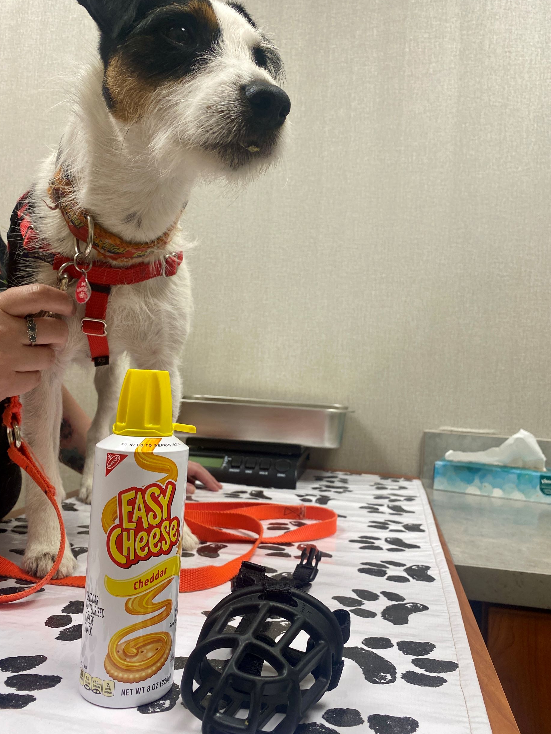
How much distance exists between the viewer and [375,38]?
1.62m

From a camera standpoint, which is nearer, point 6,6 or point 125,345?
point 125,345

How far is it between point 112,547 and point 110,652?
0.07 metres

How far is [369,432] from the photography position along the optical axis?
5.37ft

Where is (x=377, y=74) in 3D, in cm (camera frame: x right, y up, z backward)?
(31, 89, -162)

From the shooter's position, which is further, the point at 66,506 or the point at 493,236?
the point at 493,236

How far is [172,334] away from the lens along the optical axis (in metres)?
0.85

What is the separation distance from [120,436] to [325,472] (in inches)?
49.2

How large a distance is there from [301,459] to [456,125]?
1.08 m

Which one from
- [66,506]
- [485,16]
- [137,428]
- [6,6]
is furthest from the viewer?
[6,6]

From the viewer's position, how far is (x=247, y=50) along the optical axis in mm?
791

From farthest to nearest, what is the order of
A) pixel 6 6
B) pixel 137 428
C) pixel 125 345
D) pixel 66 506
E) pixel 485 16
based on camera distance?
pixel 6 6
pixel 485 16
pixel 66 506
pixel 125 345
pixel 137 428

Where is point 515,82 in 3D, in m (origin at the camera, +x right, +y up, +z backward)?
(0.70, 0.83, -1.55)

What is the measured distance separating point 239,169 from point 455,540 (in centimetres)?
71

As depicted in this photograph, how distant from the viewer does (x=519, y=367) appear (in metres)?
1.56

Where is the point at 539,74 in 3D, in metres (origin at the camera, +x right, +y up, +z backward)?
(0.76, 0.85, -1.54)

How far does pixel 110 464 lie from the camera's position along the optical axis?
1.21 feet

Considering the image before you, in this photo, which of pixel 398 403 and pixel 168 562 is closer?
pixel 168 562

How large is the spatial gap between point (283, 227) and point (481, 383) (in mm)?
762

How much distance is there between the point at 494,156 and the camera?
1.57 metres

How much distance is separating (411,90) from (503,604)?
1429mm

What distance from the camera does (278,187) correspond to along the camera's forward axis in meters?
1.68

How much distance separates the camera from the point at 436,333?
1.60m
